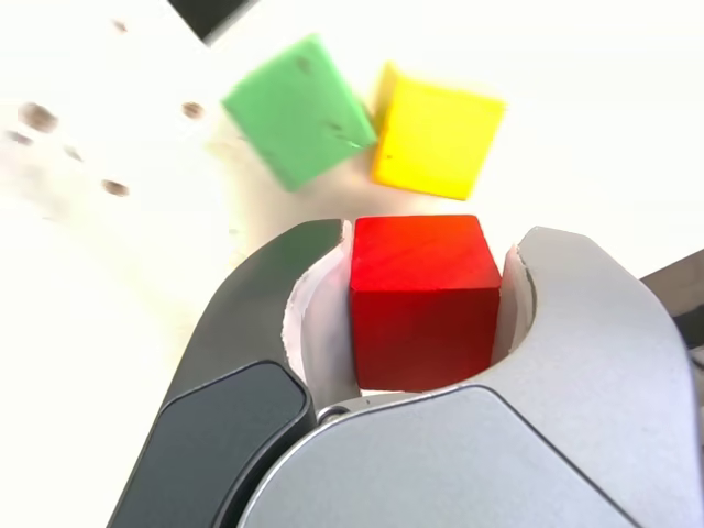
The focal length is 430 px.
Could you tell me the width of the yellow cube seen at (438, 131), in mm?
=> Side to side, the width of the yellow cube seen at (438, 131) is about 41 mm.
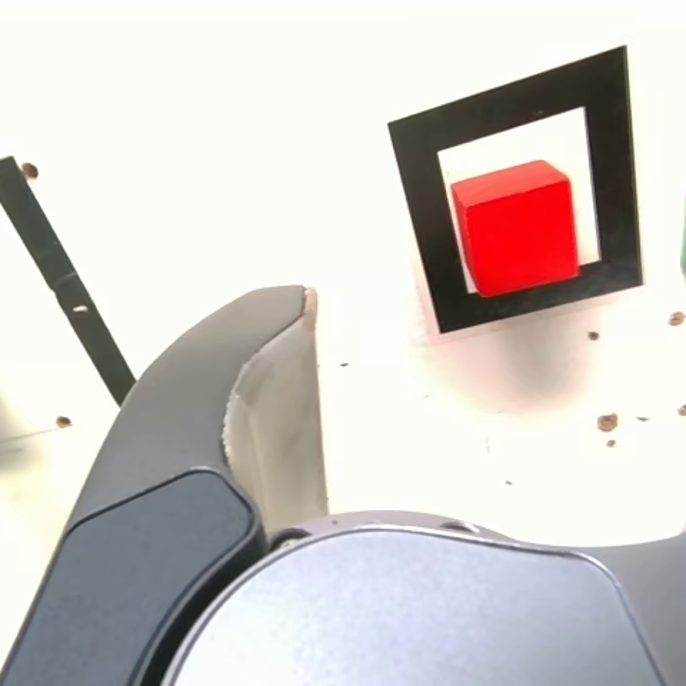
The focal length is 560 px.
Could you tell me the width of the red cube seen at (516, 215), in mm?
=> Side to side, the width of the red cube seen at (516, 215) is about 43 mm.
